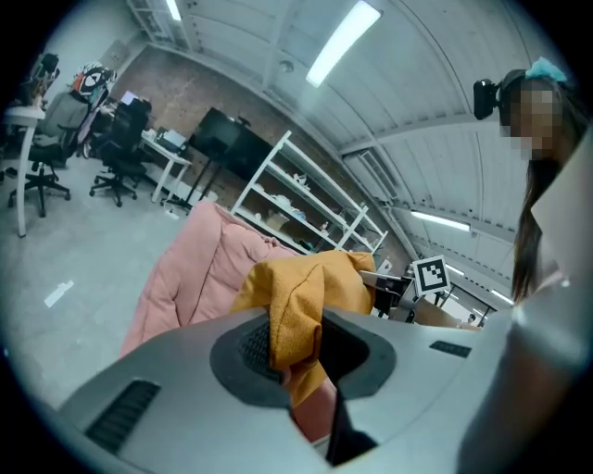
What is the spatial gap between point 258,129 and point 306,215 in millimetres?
1966

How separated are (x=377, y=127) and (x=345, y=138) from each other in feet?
2.847

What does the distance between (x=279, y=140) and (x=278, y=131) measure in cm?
17.1

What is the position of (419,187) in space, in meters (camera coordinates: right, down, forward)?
(2.378, -0.953, 2.168)

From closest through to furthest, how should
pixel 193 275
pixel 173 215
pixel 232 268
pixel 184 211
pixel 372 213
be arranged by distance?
pixel 193 275, pixel 232 268, pixel 173 215, pixel 184 211, pixel 372 213

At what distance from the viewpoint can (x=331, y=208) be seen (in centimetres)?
312.7

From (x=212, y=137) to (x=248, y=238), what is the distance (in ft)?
7.257

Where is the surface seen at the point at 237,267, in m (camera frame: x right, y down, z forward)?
(-0.217, 0.112, 0.472)

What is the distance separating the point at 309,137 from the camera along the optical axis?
2509mm

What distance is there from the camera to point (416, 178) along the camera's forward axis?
2031 mm

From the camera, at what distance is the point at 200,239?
368mm

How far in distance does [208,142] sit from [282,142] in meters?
1.138

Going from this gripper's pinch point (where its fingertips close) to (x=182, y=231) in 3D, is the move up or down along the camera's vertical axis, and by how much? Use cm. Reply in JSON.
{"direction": "up", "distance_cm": 6.5}

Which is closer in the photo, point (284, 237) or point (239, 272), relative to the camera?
point (239, 272)

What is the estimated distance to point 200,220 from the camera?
0.380 meters

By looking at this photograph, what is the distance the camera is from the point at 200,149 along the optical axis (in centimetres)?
169.8

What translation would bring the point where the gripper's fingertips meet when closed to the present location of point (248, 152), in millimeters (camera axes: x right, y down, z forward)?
(-775, -1354, 1813)

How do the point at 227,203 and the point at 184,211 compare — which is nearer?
the point at 184,211

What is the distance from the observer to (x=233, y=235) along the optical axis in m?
0.482

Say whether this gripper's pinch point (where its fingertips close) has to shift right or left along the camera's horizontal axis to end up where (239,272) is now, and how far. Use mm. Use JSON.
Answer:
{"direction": "left", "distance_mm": 220}

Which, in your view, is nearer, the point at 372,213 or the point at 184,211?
the point at 184,211

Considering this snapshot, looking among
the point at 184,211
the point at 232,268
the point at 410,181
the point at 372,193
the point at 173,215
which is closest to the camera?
the point at 232,268

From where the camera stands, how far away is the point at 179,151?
1722 millimetres

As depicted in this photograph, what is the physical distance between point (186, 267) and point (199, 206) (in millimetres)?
194

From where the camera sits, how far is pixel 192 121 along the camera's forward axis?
69.14 inches

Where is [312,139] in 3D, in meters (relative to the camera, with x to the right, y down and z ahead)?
(0.298, -1.992, 2.544)

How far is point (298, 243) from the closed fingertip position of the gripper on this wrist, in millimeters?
2607
